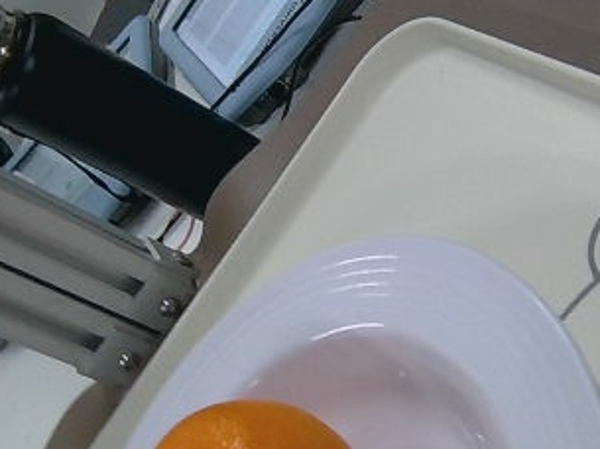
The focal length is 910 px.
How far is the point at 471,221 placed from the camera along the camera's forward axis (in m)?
0.32

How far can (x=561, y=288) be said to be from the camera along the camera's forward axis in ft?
0.89

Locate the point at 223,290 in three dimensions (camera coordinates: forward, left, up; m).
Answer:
(0.403, 0.033, -0.029)

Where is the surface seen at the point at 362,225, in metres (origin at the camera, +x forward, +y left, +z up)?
(0.361, -0.025, 0.000)

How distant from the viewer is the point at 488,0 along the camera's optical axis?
37.1cm

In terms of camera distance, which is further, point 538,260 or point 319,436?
point 538,260

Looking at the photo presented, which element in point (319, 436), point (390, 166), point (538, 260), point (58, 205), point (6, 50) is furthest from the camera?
point (6, 50)

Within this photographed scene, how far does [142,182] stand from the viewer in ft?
2.00

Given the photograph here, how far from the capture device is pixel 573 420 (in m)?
0.19

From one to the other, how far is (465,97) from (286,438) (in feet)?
0.56

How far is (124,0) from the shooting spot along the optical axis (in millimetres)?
1030

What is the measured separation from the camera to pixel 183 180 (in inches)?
24.17

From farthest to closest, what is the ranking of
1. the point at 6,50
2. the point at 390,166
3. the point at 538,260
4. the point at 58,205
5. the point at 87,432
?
the point at 6,50
the point at 87,432
the point at 58,205
the point at 390,166
the point at 538,260

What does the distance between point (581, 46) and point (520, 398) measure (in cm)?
16.0

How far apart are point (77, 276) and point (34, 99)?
0.601 ft

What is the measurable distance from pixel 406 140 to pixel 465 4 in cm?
6.5

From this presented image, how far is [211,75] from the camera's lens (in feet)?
2.37

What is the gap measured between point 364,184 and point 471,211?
65 millimetres

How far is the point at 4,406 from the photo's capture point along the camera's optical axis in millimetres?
802

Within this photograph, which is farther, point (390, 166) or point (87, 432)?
point (87, 432)

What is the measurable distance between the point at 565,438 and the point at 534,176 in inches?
5.14

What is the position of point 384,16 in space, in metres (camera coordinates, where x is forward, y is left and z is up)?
(0.425, -0.039, 0.095)

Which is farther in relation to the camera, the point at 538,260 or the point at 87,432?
the point at 87,432
